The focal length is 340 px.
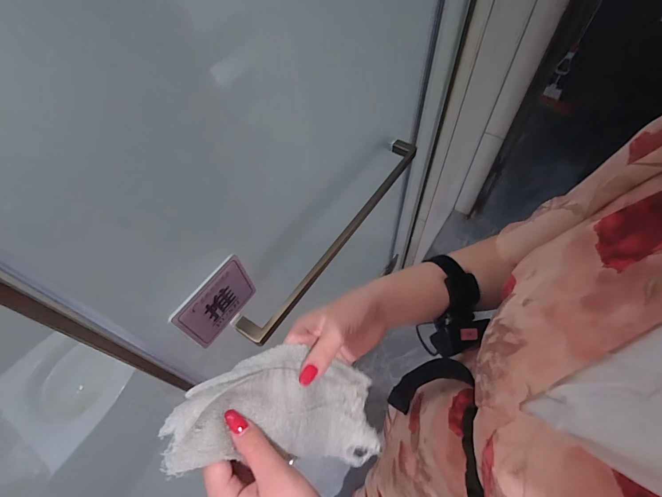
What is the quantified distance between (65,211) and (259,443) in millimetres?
751

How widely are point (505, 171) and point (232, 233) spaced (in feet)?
4.34

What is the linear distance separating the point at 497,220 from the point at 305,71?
52.90 inches

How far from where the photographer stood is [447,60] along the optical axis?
0.78 m

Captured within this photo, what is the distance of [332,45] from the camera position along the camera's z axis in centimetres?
75.3

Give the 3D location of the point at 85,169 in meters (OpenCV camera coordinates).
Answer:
(-0.520, -0.167, 0.730)

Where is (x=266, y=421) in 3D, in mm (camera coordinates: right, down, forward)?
(-53, 142, 282)

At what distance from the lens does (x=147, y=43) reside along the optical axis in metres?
0.59

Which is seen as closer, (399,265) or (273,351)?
(273,351)

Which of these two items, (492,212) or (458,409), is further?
(492,212)

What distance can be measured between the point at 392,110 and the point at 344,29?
10.08 inches

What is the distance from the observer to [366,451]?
325 millimetres

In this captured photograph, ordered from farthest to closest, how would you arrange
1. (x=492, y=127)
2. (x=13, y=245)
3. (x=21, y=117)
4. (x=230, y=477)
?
(x=492, y=127) > (x=13, y=245) > (x=21, y=117) > (x=230, y=477)

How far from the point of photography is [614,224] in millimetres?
216

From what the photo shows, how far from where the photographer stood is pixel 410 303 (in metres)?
0.36

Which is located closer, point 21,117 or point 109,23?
point 109,23

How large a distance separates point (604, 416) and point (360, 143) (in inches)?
35.42

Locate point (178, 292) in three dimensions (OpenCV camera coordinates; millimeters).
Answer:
(-401, 115, 904)

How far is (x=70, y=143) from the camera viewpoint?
0.69 metres

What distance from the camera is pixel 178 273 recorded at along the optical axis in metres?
0.90

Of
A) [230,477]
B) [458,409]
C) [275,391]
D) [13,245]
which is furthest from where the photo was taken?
[13,245]

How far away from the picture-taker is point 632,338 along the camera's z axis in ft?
0.60

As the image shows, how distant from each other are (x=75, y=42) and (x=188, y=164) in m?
0.29
